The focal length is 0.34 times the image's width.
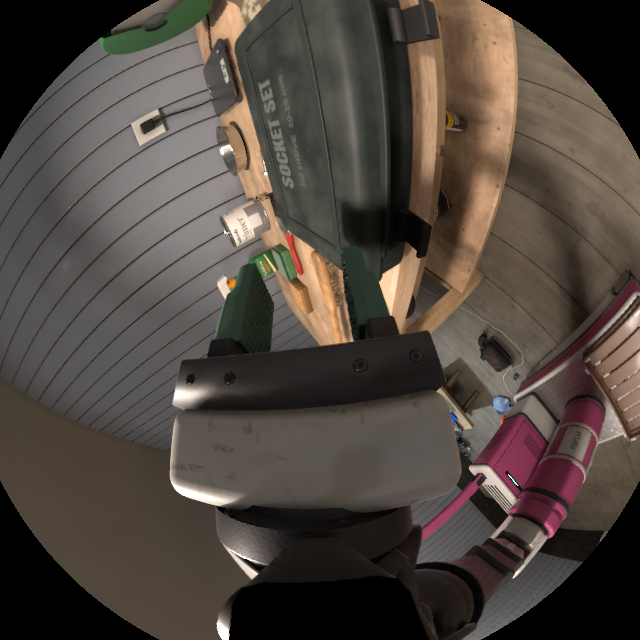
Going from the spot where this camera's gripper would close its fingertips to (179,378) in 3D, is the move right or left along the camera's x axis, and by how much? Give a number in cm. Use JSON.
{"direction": "left", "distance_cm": 4.4}

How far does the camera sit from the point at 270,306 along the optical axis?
135 mm

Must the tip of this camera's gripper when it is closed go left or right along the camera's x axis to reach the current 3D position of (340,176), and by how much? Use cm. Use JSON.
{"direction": "right", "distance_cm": 2.5}

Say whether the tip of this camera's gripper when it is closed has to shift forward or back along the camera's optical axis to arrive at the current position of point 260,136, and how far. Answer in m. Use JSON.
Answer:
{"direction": "forward", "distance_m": 0.054}

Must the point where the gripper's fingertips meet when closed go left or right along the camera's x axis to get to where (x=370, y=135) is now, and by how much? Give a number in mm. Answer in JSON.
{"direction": "right", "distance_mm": 41}

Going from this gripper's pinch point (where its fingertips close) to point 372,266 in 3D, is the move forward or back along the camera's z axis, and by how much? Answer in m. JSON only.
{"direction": "forward", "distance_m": 0.060}

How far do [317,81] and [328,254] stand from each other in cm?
17.2

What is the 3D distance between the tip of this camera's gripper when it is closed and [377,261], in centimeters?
9.0

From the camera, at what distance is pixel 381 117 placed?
0.086 metres

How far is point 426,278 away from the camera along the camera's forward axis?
4.300ft

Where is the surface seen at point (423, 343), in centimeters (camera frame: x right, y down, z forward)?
(3.3, 0.8, 6.4)

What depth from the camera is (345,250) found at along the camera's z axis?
10.9cm

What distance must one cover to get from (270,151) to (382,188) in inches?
5.98

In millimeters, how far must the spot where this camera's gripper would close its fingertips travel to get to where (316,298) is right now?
452

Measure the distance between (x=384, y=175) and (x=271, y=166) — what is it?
0.164 m

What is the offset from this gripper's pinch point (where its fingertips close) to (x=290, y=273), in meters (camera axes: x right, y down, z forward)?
(-0.073, -0.105, 0.462)

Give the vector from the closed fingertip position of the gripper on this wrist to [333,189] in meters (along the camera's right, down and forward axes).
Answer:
(0.021, -0.079, 0.021)

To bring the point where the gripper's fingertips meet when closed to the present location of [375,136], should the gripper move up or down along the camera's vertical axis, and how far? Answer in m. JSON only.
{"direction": "up", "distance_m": 0.091}

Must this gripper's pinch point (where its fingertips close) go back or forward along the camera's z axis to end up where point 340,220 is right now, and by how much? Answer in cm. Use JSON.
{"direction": "forward", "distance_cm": 4.2}

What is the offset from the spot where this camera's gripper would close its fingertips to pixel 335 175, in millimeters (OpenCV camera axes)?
(22, -84, 9)
